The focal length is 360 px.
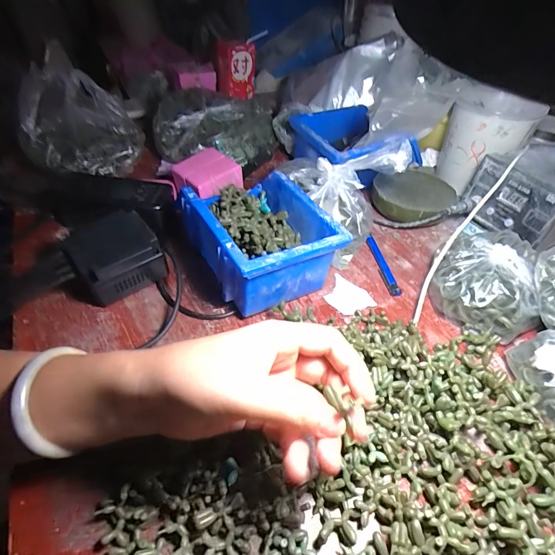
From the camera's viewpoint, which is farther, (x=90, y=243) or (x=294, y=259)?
(x=90, y=243)

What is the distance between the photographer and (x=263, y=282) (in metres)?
0.337

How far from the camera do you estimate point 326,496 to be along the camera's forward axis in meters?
0.250

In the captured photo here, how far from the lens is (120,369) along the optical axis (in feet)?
0.695

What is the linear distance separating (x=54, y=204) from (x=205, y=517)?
395 millimetres

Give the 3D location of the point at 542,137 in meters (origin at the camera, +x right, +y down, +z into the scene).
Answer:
(0.448, -0.238, 0.614)

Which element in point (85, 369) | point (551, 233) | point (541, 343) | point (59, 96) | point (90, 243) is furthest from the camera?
point (59, 96)

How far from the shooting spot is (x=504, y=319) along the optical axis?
0.344 metres

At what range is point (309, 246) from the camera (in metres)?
0.330

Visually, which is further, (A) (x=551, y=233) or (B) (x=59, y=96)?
(B) (x=59, y=96)

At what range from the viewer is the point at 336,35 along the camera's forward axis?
2.634 ft

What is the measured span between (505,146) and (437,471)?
0.427 m

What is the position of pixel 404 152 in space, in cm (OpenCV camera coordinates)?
(13.9, -13.6, 39.6)

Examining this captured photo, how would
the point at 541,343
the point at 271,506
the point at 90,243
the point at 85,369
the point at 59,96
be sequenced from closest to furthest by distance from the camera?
the point at 85,369, the point at 271,506, the point at 541,343, the point at 90,243, the point at 59,96

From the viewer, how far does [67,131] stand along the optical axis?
0.507 m

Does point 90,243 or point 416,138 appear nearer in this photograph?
point 90,243

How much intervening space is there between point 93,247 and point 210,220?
0.122 meters

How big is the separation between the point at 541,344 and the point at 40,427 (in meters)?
0.392

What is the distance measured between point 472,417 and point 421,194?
31.8 centimetres

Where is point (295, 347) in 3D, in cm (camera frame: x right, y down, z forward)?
(1.1, 4.4, 22.8)

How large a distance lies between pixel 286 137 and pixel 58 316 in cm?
41.4

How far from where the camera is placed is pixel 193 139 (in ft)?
1.793

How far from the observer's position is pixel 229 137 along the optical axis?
21.50 inches
